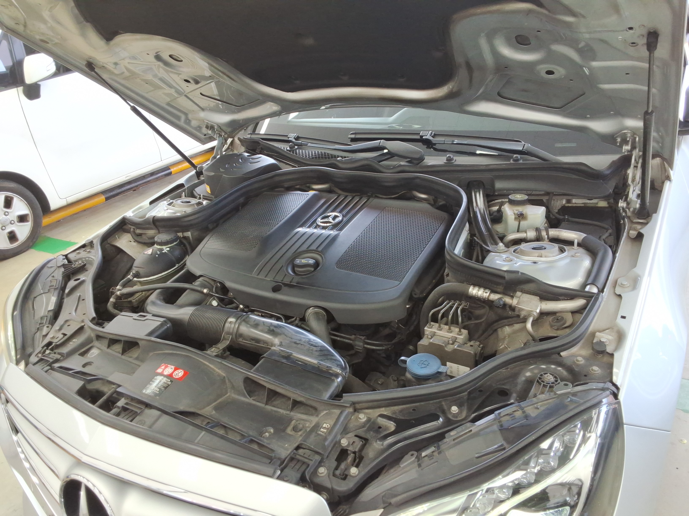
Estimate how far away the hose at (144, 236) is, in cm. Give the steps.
Opposite edges: (130, 230), (159, 232)
Actual span ≈ 9.7 cm
Apparent span = √((159 − 130)² + (232 − 230)²) = 29 px
Focal length ≈ 560 px
Distance = focal length × actual span / apparent span = 560 × 9.7 / 29 = 187.3 cm
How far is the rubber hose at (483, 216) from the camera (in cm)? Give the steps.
Opposite edges: (470, 181), (492, 251)
Actual span ≈ 19.6 cm
Apparent span = √((492 − 470)² + (251 − 181)²) = 73 px
Distance = focal length × actual span / apparent span = 560 × 19.6 / 73 = 150.4 cm
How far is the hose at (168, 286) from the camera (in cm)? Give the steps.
Opposite edges: (116, 291), (208, 289)
Actual span ≈ 25.0 cm
Apparent span = √((208 − 116)² + (291 − 289)²) = 92 px
Distance = focal length × actual span / apparent span = 560 × 25.0 / 92 = 152.2 cm
